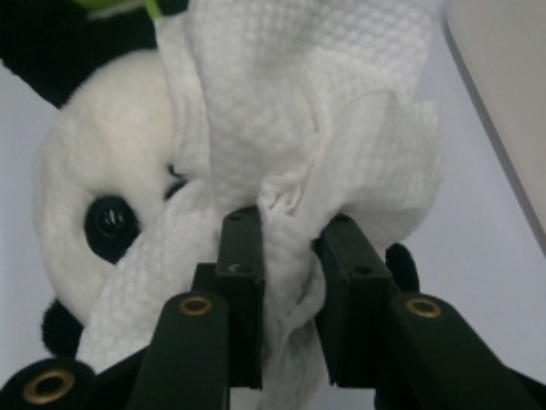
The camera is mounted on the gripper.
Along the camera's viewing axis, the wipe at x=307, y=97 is 11.2 centimeters out.
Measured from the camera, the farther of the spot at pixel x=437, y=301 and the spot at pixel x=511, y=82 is the spot at pixel x=511, y=82.
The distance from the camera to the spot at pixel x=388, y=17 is 12.1 centimeters.
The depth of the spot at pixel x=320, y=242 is 9.3 centimeters.
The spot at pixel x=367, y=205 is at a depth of 10.7 centimeters.
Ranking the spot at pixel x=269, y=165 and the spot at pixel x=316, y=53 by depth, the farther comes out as the spot at pixel x=316, y=53.
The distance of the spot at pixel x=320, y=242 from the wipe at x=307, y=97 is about 4.2 centimeters.
